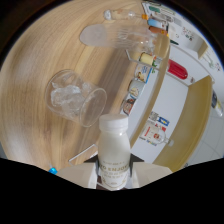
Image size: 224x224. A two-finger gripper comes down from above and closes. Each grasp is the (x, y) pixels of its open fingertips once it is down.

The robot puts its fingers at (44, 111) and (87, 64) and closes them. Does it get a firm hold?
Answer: No

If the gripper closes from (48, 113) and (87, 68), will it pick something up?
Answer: No

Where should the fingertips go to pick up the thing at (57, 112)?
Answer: [[65, 124], [91, 76]]

